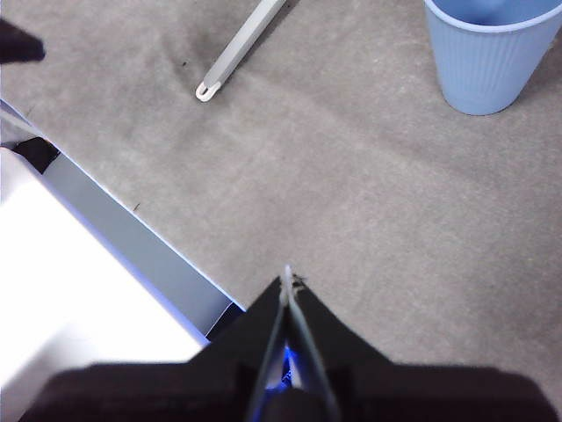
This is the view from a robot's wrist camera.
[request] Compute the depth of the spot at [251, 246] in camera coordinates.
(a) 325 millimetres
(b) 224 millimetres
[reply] a
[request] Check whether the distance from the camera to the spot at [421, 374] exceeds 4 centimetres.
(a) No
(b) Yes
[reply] b
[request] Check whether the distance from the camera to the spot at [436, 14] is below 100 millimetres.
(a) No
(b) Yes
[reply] a
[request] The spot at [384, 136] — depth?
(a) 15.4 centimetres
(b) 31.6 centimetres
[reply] b
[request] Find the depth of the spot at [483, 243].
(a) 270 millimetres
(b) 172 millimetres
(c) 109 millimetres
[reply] a
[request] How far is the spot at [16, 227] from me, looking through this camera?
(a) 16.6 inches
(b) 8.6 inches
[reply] a
